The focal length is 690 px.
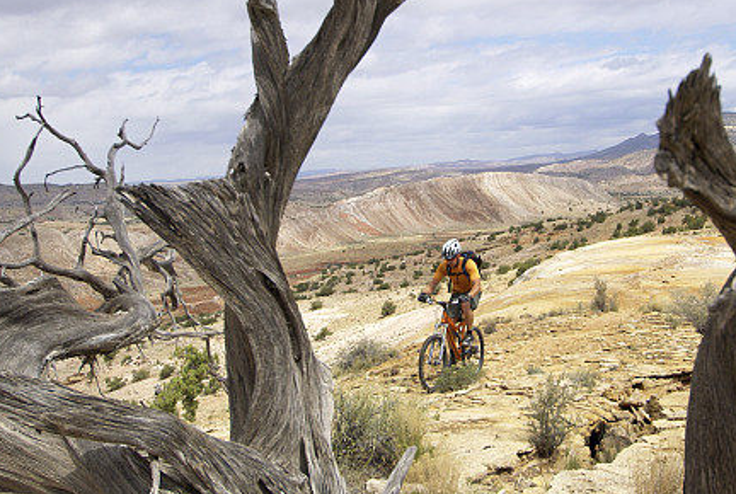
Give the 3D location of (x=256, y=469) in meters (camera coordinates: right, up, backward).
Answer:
(-0.42, -0.86, -2.84)

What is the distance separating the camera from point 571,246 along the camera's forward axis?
107 feet

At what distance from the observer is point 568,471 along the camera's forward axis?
586cm

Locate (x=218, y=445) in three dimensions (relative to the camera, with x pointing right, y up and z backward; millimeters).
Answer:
(-551, -748, -2782)

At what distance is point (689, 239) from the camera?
2186cm

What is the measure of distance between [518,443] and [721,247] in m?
15.3

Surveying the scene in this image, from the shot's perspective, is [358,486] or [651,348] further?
[651,348]

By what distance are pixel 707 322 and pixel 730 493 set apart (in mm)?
562

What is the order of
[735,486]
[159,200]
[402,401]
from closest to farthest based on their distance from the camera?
1. [735,486]
2. [159,200]
3. [402,401]

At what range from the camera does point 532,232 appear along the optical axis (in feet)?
160

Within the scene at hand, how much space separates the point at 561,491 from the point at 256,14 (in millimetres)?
4172

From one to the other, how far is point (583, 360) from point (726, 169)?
377 inches

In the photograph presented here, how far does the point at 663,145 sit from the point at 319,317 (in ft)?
88.2

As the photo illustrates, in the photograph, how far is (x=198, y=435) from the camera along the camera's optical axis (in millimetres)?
2779

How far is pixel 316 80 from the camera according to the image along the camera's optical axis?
3082mm

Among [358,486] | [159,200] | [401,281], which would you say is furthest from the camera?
[401,281]

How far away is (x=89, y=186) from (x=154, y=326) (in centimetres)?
135

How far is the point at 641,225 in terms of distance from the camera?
3282 centimetres

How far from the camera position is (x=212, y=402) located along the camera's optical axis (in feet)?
41.9

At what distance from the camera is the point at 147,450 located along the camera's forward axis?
2.65 metres

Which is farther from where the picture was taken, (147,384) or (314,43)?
(147,384)

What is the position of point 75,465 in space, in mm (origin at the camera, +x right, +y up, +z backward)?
(-1067, -806, -2796)

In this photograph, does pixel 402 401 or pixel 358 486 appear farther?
pixel 402 401
